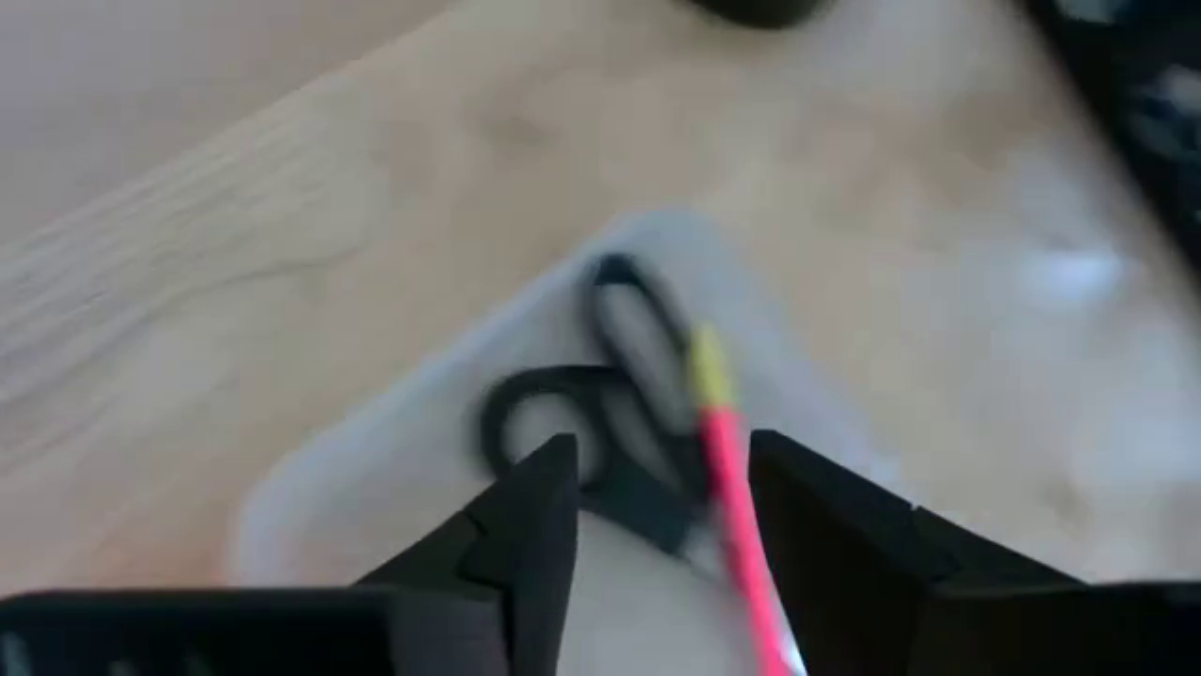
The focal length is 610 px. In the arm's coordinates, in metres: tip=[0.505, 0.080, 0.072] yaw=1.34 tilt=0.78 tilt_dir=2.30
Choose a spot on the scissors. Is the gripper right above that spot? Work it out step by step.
Scissors: pixel (608, 423)
Spot straight below the gripper: (521, 470)
Gap right in the image: about 0.022 m
Gap up in the image: about 0.013 m
Image right, in the arm's axes = (cos(yaw), sin(yaw)) = (cos(1.34), sin(1.34)) = (0.229, 0.973)
Image up, in the arm's axes = (-sin(yaw), cos(yaw)) = (-0.973, 0.229)
Move = gap right * image right + gap up * image up = 0.022 * (0.229, 0.973) + 0.013 * (-0.973, 0.229) = (-0.008, 0.024) m
Goal = tip + move = (0.505, 0.080) + (-0.008, 0.024) = (0.497, 0.104) m
Distance to move = sqrt((-0.008)^2 + 0.024^2) = 0.025 m
Lined up (within 0.02 m)? 0.025 >= 0.02, so no
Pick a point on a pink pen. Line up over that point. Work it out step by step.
Pink pen: pixel (738, 517)
Spot straight below the gripper: (521, 470)
Gap right in the image: about 0.063 m
Gap up in the image: about -0.013 m
Image right, in the arm's axes = (cos(yaw), sin(yaw)) = (cos(1.34), sin(1.34)) = (0.229, 0.973)
Image up, in the arm's axes = (-sin(yaw), cos(yaw)) = (-0.973, 0.229)
Move = gap right * image right + gap up * image up = 0.063 * (0.229, 0.973) + (-0.013) * (-0.973, 0.229) = (0.027, 0.058) m
Goal = tip + move = (0.505, 0.080) + (0.027, 0.058) = (0.532, 0.138) m
Distance to move = sqrt(0.027^2 + 0.058^2) = 0.064 m
Lined up before the move (within 0.02 m)? 0.064 >= 0.02, so no
